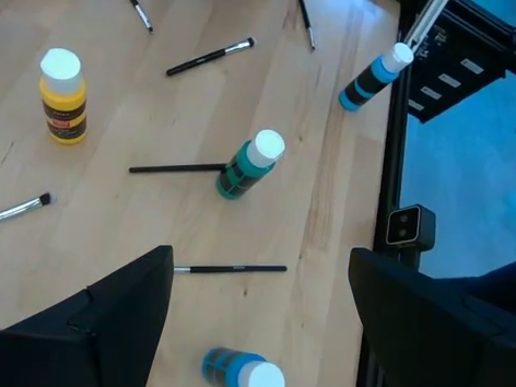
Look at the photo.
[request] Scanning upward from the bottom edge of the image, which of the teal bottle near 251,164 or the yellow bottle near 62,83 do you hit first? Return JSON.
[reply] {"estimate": "the teal bottle"}
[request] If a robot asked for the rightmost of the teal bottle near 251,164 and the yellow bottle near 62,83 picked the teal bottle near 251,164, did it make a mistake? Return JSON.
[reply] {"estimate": "no"}
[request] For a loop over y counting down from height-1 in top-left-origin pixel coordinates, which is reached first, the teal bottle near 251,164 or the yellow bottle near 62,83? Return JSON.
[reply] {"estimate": "the teal bottle"}
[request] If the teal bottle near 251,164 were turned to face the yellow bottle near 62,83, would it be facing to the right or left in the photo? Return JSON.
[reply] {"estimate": "left"}
